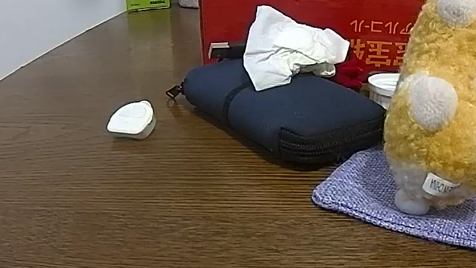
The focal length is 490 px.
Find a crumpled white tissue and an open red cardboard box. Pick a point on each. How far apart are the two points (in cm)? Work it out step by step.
Crumpled white tissue: at (291, 55), depth ≈ 28.2 cm
Open red cardboard box: at (354, 19), depth ≈ 36.0 cm
Offset across the image ≈ 7.0 cm
Depth offset = 36.0 − 28.2 = 7.8 cm
Total distance = √(offset across the image² + depth offset²) = √(7.0² + 7.8²) = 10.5 cm
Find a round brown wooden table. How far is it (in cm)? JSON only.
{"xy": [37, 214], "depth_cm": 21.6}
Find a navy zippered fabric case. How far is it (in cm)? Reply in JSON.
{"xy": [281, 115], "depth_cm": 25.0}
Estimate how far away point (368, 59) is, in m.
0.375
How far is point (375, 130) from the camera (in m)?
0.258
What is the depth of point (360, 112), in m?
0.256
